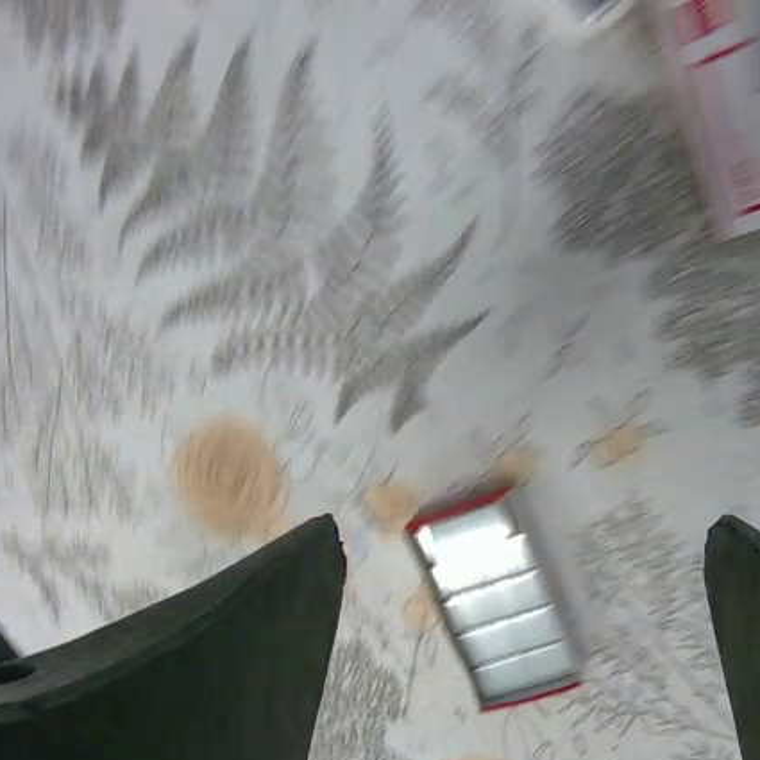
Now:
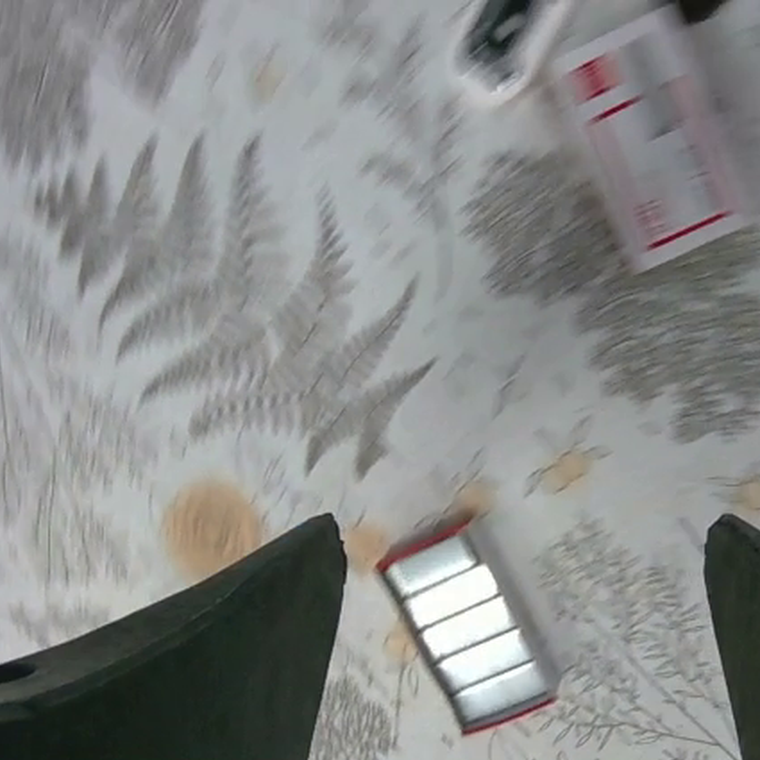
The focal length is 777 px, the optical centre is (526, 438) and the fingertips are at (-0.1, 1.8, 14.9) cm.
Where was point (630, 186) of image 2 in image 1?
[730, 143]
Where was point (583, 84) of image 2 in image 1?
[690, 21]
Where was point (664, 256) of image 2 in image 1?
[755, 224]
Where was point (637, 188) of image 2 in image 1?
[737, 146]
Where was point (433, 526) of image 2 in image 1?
[468, 491]
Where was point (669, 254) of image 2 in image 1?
out of view
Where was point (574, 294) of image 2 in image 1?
[648, 255]
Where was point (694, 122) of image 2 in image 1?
out of view
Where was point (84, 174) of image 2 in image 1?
[114, 68]
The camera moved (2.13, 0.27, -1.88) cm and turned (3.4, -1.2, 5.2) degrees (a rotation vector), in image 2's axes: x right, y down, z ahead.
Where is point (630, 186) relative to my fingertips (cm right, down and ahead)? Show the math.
Match in image 1: (730, 143)
Lens distortion: small
Without the rotation = (730, 143) rotated by (-3.4, 1.2, -5.2) degrees = (718, 176)
Shift in x = 718 − 630 = 88 px
Pixels from centre = 718 − 526 = 192 px
Depth = (focal length × move right − pixels from centre × move ahead) / shift = (777 × 2.13 − 192 × (-1.88)) / 88 = (1655.01 − (-360.96)) / 88 = 2015.97 / 88 = 22.9 cm
Right of the camera = (x − centre x) × depth / focal length = (630 − 526) × 22.9 / 777 = 3.1 cm
Down from the camera = (y − centre y) × depth / focal length = (186 − 438) × 22.9 / 777 = -7.4 cm
Offset = (right, down, depth) − fingertips = (3.1, -7.4, 22.9) − (-0.1, 1.8, 14.9) = (3.2, -9.2, 8.0) cm
Would the fingertips close on that exact spot? no
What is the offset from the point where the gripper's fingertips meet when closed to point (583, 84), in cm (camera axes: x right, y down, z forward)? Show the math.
Match in image 1: (690, 21)
Lens distortion: small
Without the rotation = (690, 21) rotated by (-3.4, 1.2, -5.2) degrees = (666, 64)
Shift in x = 666 − 583 = 83 px
Pixels from centre = 666 − 526 = 140 px
Depth = (focal length × move right − pixels from centre × move ahead) / shift = (777 × 2.13 − 140 × (-1.88)) / 83 = (1655.01 − (-263.2)) / 83 = 1918.21 / 83 = 23.1 cm
Right of the camera = (x − centre x) × depth / focal length = (583 − 526) × 23.1 / 777 = 1.7 cm
Down from the camera = (y − centre y) × depth / focal length = (84 − 438) × 23.1 / 777 = -10.5 cm
Offset = (right, down, depth) − fingertips = (1.7, -10.5, 23.1) − (-0.1, 1.8, 14.9) = (1.8, -12.3, 8.2) cm
Would the fingertips close on that exact spot? no
